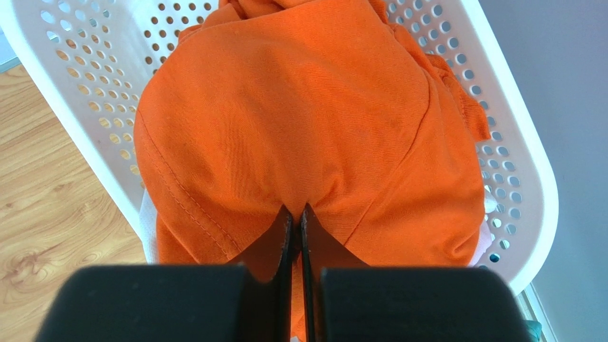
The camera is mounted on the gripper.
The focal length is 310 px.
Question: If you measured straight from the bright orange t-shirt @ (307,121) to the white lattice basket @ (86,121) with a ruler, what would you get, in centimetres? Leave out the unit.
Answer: 13.3

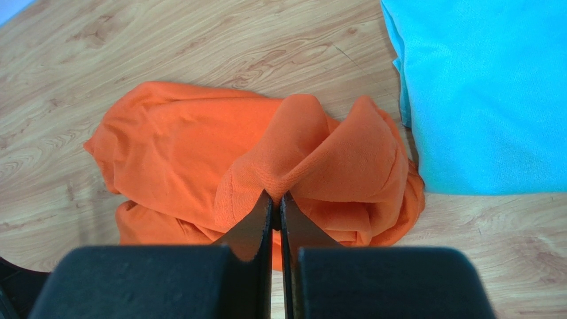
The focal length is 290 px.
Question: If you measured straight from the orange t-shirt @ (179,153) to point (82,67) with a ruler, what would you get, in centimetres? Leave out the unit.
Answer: 30.3

